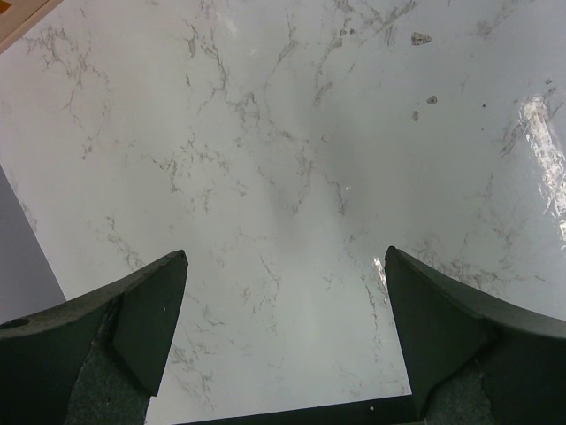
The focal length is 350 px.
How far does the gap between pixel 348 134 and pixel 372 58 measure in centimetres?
4.5

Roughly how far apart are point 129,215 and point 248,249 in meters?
0.104

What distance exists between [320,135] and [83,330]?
17.5cm

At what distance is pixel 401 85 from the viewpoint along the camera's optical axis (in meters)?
0.198

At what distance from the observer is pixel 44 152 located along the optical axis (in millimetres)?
287

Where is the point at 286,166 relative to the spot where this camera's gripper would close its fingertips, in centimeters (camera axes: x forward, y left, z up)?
(8.0, 0.0, 5.0)

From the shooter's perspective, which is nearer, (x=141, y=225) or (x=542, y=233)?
(x=542, y=233)

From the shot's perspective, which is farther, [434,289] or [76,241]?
[76,241]

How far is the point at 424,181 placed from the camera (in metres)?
0.207

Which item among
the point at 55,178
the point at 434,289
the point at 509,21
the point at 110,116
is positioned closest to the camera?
the point at 434,289

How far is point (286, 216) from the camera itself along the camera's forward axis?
23.8cm

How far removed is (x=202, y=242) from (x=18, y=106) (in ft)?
0.636

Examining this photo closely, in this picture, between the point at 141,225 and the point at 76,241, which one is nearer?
the point at 141,225

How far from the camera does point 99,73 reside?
254 mm

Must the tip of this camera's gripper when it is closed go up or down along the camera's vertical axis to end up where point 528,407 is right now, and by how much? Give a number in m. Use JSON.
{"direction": "down", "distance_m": 0.017}

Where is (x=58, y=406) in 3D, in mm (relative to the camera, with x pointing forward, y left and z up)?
(68, 46, -38)

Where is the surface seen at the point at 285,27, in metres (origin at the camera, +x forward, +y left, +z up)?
(0.209, 0.002, 0.113)

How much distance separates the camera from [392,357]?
0.784 feet

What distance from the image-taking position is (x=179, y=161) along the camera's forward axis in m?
0.252

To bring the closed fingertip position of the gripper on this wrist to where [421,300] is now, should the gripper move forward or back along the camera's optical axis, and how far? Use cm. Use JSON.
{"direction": "back", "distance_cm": 4.1}

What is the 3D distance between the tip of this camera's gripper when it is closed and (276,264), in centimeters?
10.1

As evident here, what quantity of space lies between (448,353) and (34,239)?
0.388 meters

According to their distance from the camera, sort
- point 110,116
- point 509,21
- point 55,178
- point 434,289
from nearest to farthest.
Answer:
point 434,289, point 509,21, point 110,116, point 55,178

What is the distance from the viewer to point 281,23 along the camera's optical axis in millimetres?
210

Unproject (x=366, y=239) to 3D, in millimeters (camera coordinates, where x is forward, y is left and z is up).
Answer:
(225, -51, -17)

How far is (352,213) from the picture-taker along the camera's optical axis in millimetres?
224

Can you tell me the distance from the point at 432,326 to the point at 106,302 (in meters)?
0.089
